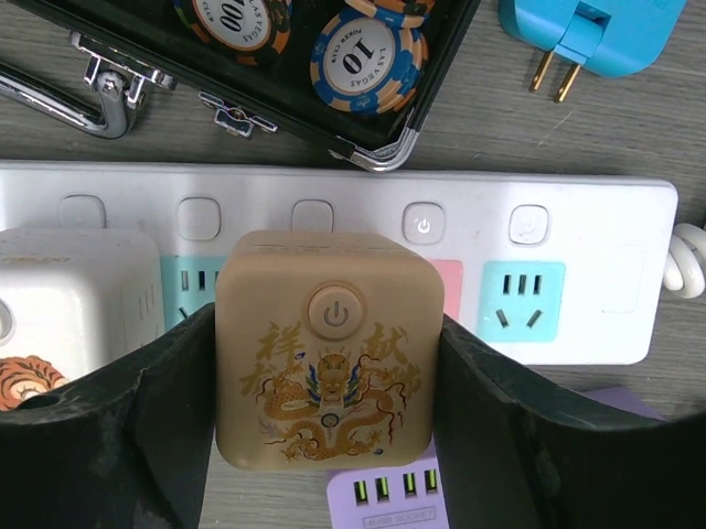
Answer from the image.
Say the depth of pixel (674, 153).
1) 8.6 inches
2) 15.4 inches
1)

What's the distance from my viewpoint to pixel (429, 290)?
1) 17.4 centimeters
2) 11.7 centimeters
2)

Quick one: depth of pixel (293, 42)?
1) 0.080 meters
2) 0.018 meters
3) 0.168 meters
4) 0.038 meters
3)

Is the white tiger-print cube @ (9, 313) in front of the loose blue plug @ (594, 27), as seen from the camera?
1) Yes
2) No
1)

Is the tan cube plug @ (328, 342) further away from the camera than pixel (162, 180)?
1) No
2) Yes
1)

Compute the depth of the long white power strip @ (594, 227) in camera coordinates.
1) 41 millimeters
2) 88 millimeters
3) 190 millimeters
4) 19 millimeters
3)

